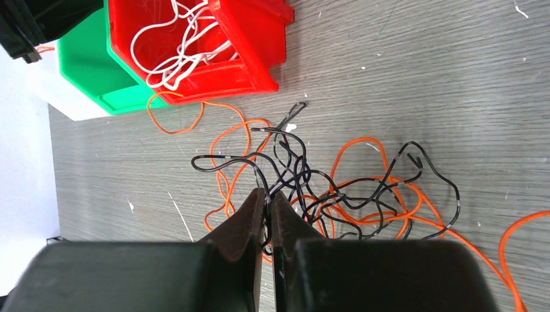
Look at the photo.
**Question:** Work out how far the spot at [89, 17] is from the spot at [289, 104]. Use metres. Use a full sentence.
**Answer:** The direct distance between the spot at [89, 17] and the spot at [289, 104] works out to 0.252 metres.

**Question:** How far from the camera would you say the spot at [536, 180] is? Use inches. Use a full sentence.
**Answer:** The spot at [536, 180] has a depth from the camera of 5.4 inches.

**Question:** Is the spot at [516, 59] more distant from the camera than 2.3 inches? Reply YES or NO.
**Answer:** YES

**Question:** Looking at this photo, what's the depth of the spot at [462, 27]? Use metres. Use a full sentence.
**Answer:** From where the picture was taken, the spot at [462, 27] is about 0.152 metres away.

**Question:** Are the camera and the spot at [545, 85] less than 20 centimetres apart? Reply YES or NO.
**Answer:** YES

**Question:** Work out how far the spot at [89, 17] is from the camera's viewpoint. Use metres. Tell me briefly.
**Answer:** The depth of the spot at [89, 17] is 0.307 metres.

